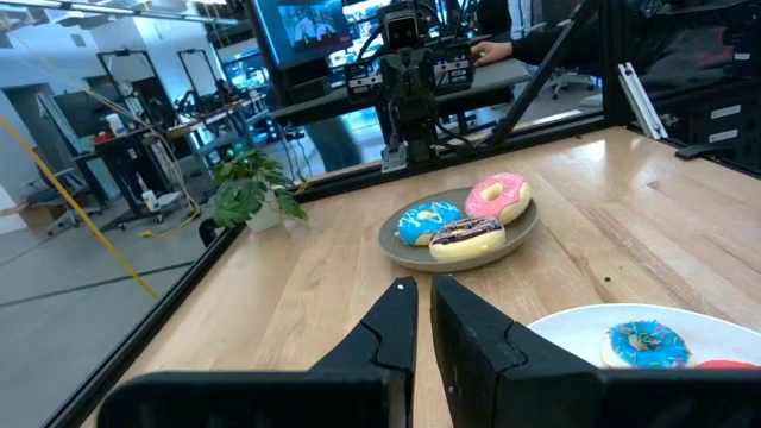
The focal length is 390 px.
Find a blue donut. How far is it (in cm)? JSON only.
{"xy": [421, 221], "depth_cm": 46.9}
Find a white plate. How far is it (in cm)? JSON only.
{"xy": [719, 340], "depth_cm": 23.7}
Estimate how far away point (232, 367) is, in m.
0.382
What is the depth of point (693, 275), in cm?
31.9
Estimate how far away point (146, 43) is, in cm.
421.1
